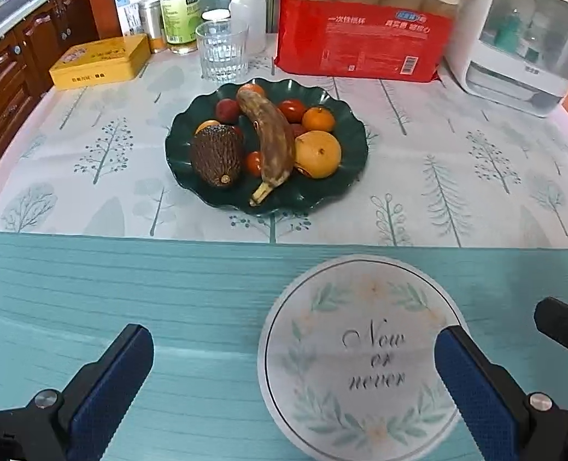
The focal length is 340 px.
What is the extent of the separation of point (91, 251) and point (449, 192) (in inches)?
16.80

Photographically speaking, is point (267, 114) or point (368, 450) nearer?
point (368, 450)

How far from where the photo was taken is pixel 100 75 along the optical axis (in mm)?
488

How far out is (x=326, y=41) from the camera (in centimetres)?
44.7

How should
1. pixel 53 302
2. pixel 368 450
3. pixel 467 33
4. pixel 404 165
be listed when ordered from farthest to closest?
pixel 467 33
pixel 404 165
pixel 53 302
pixel 368 450

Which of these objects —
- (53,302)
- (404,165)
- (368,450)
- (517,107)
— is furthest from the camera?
(517,107)

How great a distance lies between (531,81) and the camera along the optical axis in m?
0.440

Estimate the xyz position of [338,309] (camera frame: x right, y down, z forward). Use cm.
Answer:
(5.0, 7.3, 29.9)

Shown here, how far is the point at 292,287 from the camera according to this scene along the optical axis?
1.019 ft

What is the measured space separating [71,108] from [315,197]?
1.480ft

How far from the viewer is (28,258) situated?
12.21 inches

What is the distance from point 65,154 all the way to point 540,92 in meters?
0.828

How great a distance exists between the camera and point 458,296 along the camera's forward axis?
1.012 ft

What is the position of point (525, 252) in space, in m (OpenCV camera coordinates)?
(0.301, 0.026, 0.340)

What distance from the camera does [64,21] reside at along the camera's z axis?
128.2 cm

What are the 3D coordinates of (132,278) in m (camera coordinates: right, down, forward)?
(-0.150, 0.048, 0.307)

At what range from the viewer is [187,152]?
0.383m

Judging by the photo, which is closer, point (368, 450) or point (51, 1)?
point (368, 450)

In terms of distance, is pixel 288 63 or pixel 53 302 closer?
pixel 53 302

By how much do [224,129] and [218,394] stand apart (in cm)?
25.8

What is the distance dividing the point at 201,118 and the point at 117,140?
12.5 cm

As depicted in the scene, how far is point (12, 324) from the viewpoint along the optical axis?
0.871ft
